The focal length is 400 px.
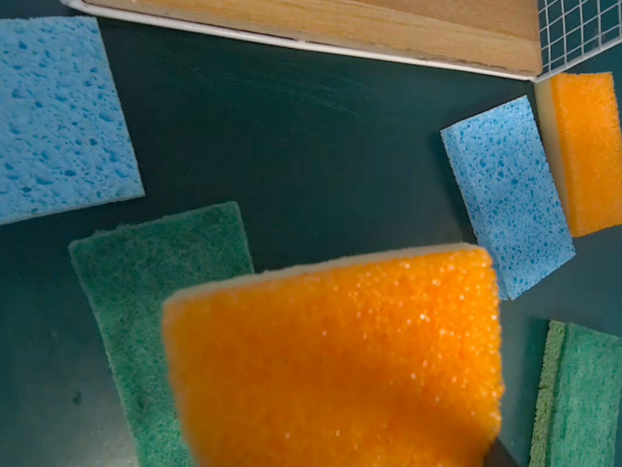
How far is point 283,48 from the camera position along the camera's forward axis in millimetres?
219

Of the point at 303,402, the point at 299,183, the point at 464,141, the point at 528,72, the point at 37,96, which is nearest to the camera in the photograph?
the point at 303,402

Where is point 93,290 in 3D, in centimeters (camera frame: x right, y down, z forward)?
(-8.8, 2.1, 17.8)

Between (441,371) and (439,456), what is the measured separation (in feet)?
0.05

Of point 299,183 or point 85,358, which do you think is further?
point 299,183

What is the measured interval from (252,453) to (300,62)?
0.640 feet

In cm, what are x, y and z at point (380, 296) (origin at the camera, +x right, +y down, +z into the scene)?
(1.3, 1.1, 7.3)

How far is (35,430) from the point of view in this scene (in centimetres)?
18.9

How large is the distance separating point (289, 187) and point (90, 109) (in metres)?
0.10

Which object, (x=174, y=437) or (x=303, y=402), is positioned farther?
(x=174, y=437)

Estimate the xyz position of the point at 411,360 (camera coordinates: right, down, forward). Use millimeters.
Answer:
(19, 22, 75)

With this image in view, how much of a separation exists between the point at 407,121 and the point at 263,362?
0.674 ft

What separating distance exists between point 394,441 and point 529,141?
0.832 feet

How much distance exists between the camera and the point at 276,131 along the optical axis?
0.22m

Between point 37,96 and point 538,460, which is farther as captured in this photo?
point 538,460

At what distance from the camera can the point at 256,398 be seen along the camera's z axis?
0.243 ft

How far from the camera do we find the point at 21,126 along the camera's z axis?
0.567 feet

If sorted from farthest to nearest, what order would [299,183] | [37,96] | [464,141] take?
1. [464,141]
2. [299,183]
3. [37,96]

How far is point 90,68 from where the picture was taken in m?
0.18

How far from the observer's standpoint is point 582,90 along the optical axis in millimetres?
276

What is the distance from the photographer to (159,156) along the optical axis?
0.20 m

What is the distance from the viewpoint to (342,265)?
0.07 meters

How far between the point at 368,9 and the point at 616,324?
0.31 m
